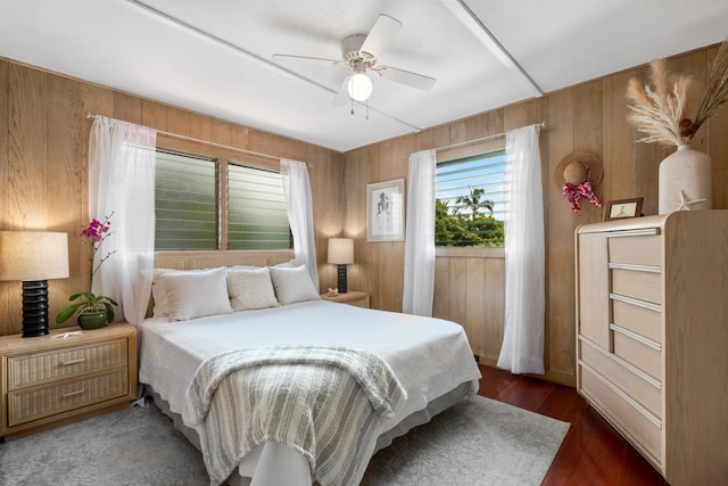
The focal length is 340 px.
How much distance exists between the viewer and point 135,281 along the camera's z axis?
9.53 ft

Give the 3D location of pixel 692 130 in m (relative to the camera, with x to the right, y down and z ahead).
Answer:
(1.87, -0.64, 1.95)

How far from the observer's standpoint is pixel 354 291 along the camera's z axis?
4574 millimetres

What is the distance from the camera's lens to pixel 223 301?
293cm

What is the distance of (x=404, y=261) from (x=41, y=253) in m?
3.21

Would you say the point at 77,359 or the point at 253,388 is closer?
the point at 253,388

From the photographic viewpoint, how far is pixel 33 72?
2.55 m

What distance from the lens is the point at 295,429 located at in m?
1.36

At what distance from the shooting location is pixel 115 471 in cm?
183

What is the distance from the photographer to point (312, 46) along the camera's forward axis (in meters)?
2.27

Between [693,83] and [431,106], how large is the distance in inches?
73.2

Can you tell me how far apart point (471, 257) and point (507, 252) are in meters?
0.44

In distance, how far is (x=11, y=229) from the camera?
2.45 metres

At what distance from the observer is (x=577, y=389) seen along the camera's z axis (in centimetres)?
265

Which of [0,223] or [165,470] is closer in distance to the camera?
[165,470]

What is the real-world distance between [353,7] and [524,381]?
3140 millimetres

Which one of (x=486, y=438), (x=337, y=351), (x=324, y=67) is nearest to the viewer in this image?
(x=337, y=351)

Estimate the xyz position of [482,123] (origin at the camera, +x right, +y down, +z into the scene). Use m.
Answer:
(1.19, -1.20, 3.44)

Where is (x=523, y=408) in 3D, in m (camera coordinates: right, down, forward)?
(1.19, 1.23, 2.55)

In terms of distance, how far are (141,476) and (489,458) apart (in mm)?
1882

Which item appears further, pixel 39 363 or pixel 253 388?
pixel 39 363

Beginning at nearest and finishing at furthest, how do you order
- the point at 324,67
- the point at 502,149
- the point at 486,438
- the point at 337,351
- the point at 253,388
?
the point at 253,388 < the point at 337,351 < the point at 486,438 < the point at 324,67 < the point at 502,149

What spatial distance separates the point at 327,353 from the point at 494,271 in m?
2.20
